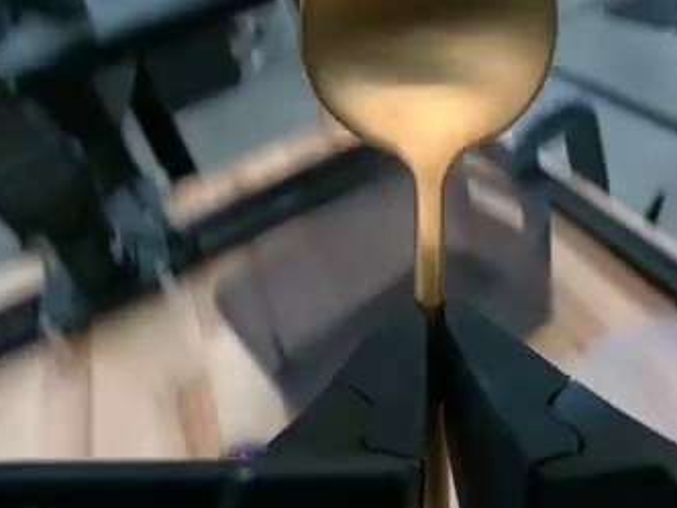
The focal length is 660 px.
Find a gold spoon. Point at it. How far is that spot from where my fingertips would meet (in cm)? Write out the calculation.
Where the fingertips would meet: pixel (440, 319), depth ≈ 10.9 cm
Gold spoon: pixel (429, 13), depth ≈ 10.4 cm
Ahead = object depth - fingertip depth = 10.4 - 10.9 = -0.5 cm
Right of the fingertips ≈ -0.2 cm
Down from the fingertips ≈ -4.9 cm
Straight-line distance = sqrt(ahead^2 + right^2 + down^2) = sqrt((-0.5)^2 + (-0.2)^2 + (-4.9)^2) = 4.9 cm
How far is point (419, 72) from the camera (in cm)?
10.4
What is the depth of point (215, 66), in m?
3.383
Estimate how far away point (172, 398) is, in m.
0.482
